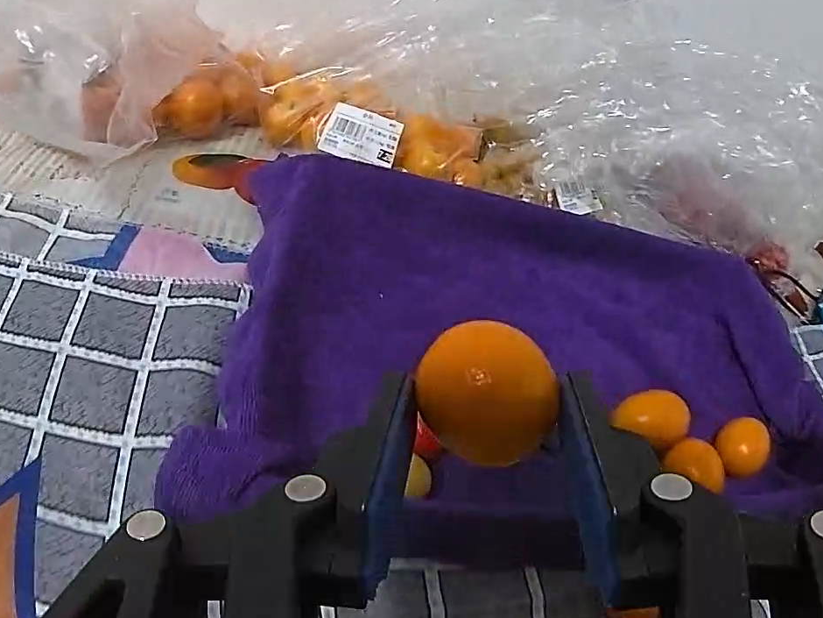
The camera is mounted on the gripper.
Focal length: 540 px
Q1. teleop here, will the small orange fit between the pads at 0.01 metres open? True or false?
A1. false

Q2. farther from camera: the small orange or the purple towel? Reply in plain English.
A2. Of the small orange and the purple towel, the camera is farther from the purple towel.

